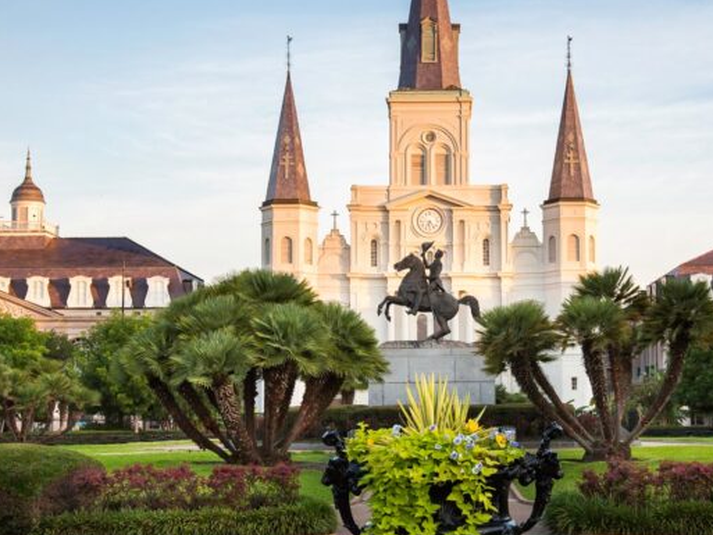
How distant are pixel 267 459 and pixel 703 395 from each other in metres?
45.1

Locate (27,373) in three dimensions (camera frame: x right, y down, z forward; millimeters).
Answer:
(-10856, 3503, 44025)

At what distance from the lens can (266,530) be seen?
1798 cm

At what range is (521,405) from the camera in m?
43.5

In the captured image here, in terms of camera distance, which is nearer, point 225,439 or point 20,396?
point 225,439

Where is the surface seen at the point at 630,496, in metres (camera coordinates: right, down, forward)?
(3.96, 3.32, 18.56)

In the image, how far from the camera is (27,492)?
60.1 ft

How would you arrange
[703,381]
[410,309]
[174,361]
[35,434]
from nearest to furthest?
[174,361], [410,309], [35,434], [703,381]

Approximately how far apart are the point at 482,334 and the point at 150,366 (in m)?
8.17

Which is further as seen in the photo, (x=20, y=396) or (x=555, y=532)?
(x=20, y=396)

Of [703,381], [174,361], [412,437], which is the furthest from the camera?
[703,381]

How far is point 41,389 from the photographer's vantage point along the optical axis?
42.1 m

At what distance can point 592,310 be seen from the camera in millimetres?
28288

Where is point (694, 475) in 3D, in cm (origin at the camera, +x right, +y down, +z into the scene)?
(486, 301, 1842)

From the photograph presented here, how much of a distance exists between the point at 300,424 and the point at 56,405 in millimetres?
29215

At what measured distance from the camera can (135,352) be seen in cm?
2662

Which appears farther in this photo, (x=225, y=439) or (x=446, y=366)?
(x=446, y=366)

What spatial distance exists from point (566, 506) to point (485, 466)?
10.6 metres

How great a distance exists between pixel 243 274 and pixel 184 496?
457 inches

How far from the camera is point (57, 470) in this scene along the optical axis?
18.8 metres

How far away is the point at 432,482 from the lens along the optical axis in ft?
27.1

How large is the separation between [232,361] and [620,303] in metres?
9.88

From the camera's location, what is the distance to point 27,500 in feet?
60.1
